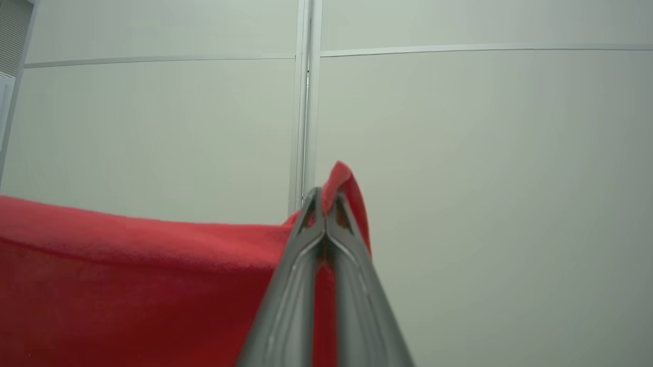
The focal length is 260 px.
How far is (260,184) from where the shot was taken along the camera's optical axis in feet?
2.442

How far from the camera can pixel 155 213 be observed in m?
0.754

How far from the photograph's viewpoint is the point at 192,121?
0.786 m

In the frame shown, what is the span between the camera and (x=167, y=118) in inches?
31.26

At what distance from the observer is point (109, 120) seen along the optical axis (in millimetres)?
811

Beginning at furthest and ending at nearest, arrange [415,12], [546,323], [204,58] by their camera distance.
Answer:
[204,58] → [415,12] → [546,323]

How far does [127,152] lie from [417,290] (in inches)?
37.01

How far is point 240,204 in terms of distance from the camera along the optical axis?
2.434 ft

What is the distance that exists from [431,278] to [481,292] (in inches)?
5.18

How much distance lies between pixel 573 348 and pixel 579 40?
81.3cm

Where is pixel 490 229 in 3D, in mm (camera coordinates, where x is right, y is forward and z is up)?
(430, 666, -119)

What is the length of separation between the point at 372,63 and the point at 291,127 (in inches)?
11.72

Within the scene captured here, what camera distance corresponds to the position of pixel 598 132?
2.098 feet

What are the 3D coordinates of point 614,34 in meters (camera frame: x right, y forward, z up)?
(0.795, 0.645, 0.412)

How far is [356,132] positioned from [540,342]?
72.1cm

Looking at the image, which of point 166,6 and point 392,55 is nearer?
point 392,55

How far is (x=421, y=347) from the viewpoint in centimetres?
65.0

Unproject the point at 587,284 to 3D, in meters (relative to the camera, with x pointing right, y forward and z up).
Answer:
(0.667, 0.624, -0.259)

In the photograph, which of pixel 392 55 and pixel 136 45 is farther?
pixel 136 45

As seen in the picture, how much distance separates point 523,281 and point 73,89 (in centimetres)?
148.3

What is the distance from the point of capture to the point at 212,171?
0.760 meters

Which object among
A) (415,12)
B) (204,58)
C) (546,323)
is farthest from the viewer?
(204,58)

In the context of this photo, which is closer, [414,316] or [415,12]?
[414,316]
